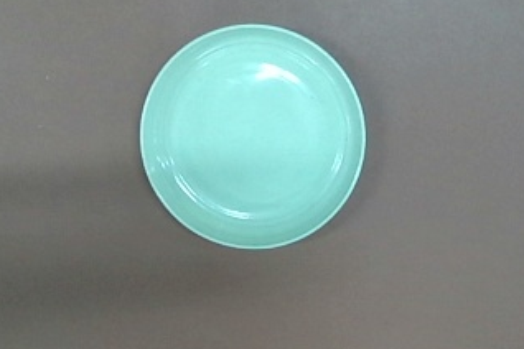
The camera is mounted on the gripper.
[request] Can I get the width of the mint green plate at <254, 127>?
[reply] It's about 19.8 cm across.
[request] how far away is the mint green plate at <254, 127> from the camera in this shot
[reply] Around 58.0 cm.
